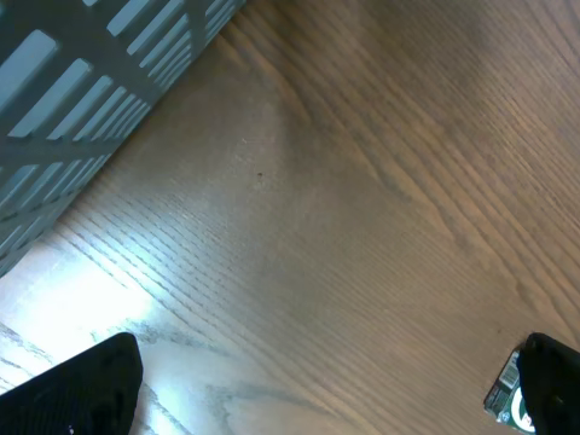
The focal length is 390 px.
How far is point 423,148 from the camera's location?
31.5 centimetres

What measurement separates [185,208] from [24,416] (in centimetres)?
23.2

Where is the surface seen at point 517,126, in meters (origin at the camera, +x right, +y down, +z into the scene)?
(0.199, -0.080, 0.325)

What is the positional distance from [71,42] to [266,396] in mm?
287

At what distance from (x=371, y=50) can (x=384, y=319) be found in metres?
0.220

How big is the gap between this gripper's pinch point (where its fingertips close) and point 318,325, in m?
0.233

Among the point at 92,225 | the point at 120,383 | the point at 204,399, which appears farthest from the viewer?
the point at 204,399

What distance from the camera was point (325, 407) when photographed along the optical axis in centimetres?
33.0

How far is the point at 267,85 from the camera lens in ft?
0.959

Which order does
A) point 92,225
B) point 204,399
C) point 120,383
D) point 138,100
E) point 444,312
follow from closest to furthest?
point 120,383
point 138,100
point 92,225
point 204,399
point 444,312

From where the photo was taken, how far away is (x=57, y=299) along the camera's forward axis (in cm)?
28.9

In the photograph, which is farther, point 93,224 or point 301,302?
point 301,302

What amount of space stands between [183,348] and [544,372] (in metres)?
0.275

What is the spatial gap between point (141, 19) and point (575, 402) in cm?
16.4

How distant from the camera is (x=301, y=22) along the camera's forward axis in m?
0.290

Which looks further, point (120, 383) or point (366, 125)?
point (366, 125)

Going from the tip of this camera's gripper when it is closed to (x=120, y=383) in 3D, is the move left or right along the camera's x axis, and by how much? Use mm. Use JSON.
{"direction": "left", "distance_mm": 47}

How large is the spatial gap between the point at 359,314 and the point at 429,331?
69 millimetres

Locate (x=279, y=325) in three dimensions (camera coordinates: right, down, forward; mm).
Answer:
(-7, 87, 316)

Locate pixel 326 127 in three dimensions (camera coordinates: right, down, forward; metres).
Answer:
(0.029, -0.069, 0.302)

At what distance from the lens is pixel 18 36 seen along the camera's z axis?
0.092 m

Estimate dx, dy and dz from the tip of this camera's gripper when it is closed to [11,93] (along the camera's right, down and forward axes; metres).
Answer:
(-0.080, -0.066, 0.013)

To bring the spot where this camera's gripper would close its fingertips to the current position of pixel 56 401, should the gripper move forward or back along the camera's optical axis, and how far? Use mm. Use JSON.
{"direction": "back", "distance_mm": 21}

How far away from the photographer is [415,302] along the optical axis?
0.330 metres

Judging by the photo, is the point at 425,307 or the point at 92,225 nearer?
the point at 92,225

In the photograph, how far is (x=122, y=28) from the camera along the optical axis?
0.441 ft

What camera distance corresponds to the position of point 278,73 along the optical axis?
292 mm
